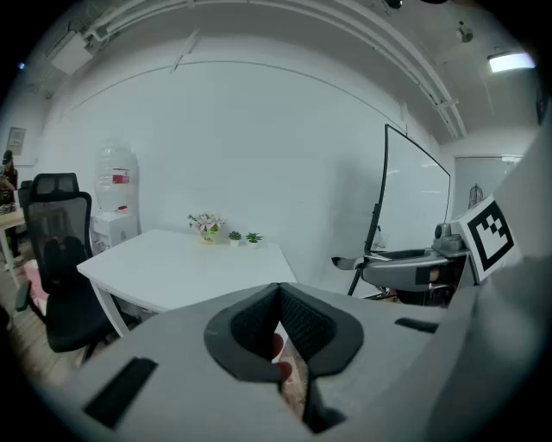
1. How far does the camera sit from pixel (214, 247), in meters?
About 0.685 m
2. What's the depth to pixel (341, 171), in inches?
About 37.6 in
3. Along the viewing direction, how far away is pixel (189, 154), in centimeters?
About 73.9 cm
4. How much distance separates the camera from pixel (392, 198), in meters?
About 1.097 m
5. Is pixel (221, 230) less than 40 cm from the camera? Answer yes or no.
No
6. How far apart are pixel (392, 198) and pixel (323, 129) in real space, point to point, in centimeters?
About 99.1 cm
